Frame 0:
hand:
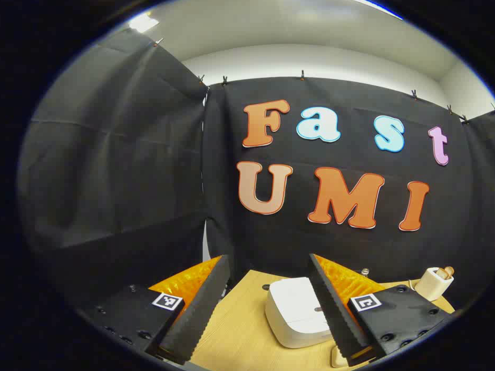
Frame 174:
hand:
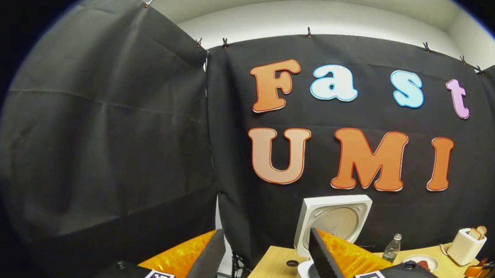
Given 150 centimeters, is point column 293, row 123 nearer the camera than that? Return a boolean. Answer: True
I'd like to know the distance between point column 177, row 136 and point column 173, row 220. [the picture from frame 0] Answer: Approx. 49.2 centimeters
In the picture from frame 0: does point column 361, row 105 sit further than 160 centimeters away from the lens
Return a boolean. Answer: False
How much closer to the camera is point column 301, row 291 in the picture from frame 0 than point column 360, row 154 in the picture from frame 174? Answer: 26.2 centimeters
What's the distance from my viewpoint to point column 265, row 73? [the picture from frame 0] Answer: Approx. 91.4 centimeters
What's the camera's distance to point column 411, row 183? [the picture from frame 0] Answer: Approx. 55.0 centimeters
